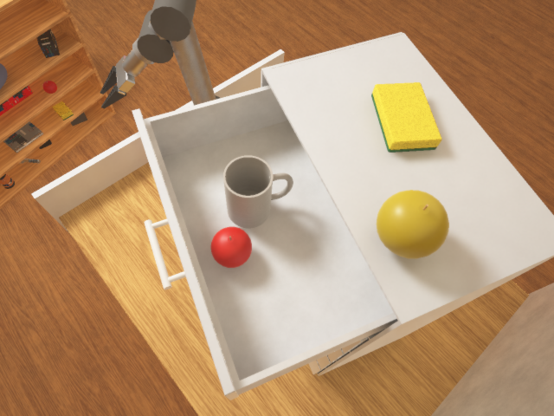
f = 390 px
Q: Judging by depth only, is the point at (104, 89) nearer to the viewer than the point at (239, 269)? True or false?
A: False.
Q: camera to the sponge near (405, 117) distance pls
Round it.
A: The depth is 0.58m.
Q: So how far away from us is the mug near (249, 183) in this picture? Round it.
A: Estimated at 0.66m.
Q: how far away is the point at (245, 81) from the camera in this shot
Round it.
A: That's 1.39m.
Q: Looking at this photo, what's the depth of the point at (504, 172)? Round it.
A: I'd say 0.57m.
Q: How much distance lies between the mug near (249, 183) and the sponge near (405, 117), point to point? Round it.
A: Straight line: 0.26m.
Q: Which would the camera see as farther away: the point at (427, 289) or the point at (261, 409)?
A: The point at (261, 409), it's more distant.
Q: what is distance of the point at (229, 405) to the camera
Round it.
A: About 1.00m.
